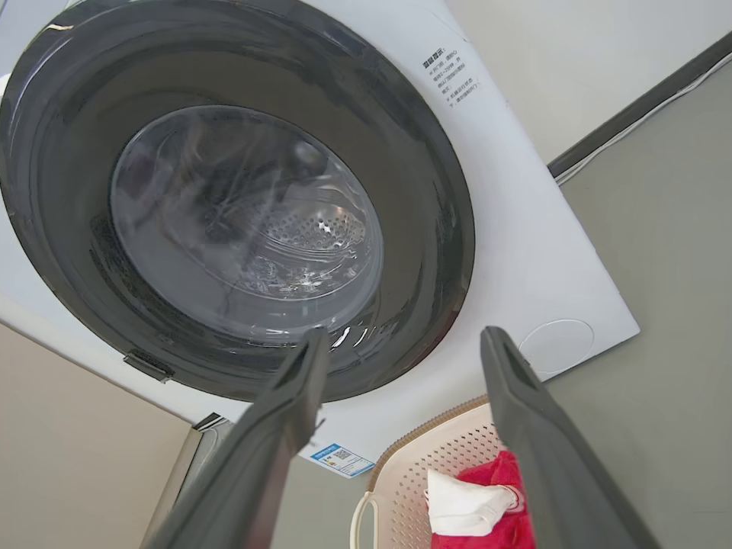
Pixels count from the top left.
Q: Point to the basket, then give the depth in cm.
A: (438, 458), 52 centimeters
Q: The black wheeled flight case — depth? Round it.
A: black wheeled flight case not found
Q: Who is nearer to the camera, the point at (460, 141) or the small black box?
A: small black box not found
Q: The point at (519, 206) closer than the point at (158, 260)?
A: yep
